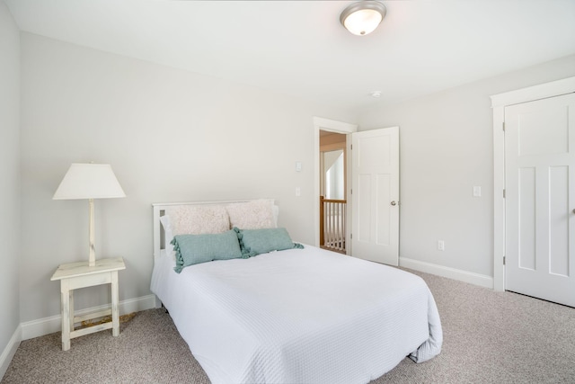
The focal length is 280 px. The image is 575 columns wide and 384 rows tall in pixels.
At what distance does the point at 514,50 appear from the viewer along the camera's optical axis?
2500 mm

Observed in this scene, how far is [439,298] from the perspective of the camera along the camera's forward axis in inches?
113

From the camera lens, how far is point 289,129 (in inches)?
146

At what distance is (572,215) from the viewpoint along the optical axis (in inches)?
103

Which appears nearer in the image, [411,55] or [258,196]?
[411,55]

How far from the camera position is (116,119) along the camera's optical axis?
99.0 inches

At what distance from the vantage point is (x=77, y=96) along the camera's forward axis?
2.36m

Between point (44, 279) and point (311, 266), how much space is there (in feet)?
7.03

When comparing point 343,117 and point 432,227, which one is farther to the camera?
point 343,117

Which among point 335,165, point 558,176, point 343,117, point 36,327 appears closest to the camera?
point 36,327

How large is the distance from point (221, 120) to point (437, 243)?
3.10m

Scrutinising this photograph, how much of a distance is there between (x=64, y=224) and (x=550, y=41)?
437 centimetres

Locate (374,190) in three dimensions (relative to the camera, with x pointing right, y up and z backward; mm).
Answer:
(1306, 27, -4188)

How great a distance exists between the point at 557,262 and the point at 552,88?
169cm

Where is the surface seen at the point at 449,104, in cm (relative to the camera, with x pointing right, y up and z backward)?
(201, 108, -344)

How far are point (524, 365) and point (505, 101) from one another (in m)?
2.55

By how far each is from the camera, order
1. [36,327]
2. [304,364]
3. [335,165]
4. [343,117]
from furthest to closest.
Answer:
[335,165] → [343,117] → [36,327] → [304,364]

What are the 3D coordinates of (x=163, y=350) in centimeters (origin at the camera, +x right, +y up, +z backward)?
(-89, -114, -200)

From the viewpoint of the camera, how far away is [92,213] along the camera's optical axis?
2217 millimetres

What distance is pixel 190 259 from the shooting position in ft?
7.19

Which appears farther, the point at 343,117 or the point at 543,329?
the point at 343,117

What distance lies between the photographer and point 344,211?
5039 millimetres

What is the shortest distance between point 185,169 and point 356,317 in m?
2.22
